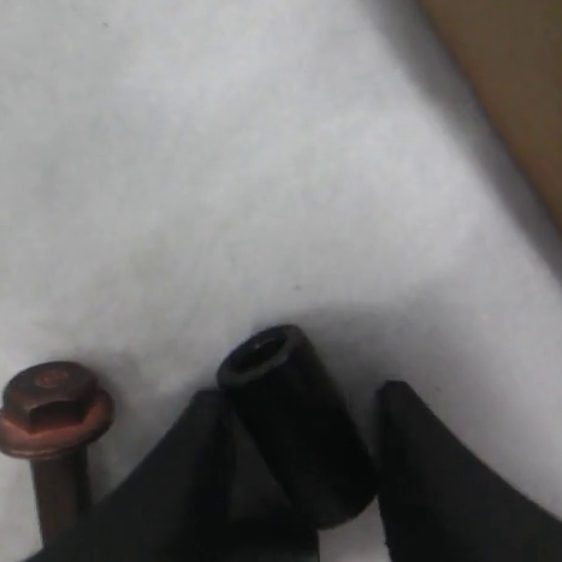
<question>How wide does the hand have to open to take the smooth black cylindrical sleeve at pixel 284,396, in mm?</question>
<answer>Probably around 17 mm.</answer>
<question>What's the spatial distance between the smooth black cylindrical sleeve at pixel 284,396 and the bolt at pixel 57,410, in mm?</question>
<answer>~41 mm</answer>
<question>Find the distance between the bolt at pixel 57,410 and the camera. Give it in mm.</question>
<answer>It's about 106 mm away.</answer>
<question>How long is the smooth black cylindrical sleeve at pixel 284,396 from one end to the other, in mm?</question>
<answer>About 37 mm.</answer>
